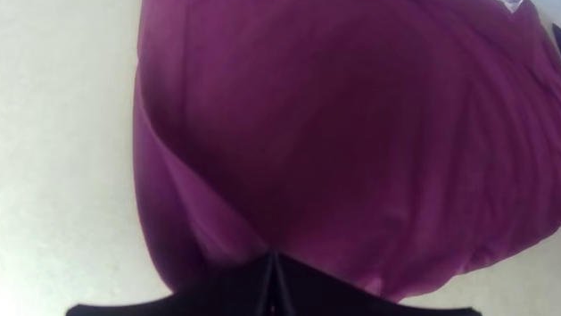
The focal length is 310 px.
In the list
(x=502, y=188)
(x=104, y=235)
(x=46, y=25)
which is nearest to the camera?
(x=104, y=235)

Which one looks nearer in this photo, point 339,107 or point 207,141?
point 207,141

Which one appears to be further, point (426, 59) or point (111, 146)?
point (426, 59)

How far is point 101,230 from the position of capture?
110mm

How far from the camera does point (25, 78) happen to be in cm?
11.8

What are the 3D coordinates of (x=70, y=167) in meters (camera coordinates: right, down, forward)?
(-0.093, 0.002, 0.114)

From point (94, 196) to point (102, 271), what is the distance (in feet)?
0.105

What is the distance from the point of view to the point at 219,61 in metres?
0.148

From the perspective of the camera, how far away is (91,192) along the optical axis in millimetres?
113

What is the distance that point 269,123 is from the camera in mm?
143

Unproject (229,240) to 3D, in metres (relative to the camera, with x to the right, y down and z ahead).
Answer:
(-0.020, 0.032, 0.114)

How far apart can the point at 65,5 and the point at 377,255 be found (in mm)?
227

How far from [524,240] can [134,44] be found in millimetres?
295

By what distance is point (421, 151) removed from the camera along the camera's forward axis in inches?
6.55

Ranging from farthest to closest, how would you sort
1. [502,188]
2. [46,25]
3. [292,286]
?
[502,188], [46,25], [292,286]

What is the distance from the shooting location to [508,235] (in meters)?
0.169

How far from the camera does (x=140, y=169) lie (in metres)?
0.120

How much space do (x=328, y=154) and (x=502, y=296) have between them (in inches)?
6.71

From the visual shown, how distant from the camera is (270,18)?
0.548 feet

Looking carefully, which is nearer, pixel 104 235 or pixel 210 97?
pixel 104 235

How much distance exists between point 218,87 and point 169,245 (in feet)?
0.247

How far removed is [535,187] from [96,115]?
31.6 cm

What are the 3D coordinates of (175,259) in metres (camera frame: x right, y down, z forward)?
(-0.041, 0.039, 0.110)
